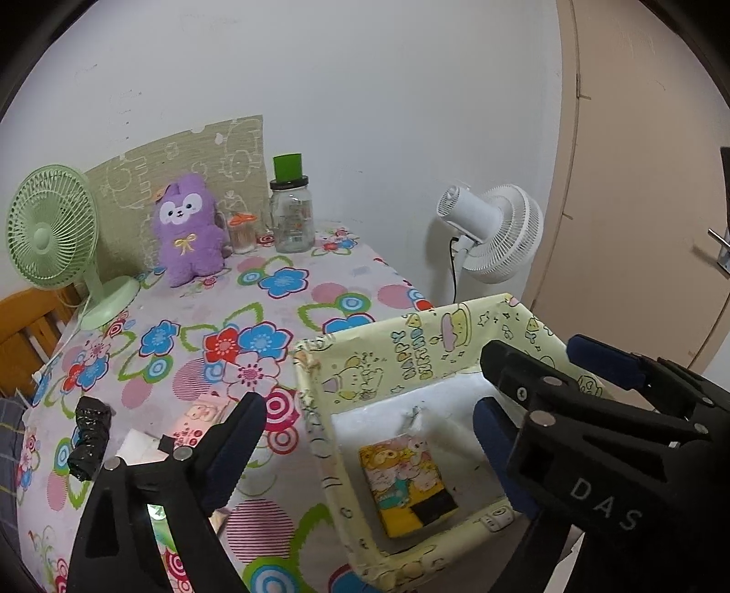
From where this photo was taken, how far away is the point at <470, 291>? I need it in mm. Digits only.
1061
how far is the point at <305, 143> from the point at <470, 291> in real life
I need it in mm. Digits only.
817
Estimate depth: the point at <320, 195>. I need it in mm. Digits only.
607
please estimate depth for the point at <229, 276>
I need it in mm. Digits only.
452
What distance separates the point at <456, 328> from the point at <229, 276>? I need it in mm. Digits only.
400
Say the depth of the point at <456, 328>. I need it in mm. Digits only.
225
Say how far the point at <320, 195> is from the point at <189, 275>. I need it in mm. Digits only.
346
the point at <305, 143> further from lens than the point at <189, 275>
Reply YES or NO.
YES
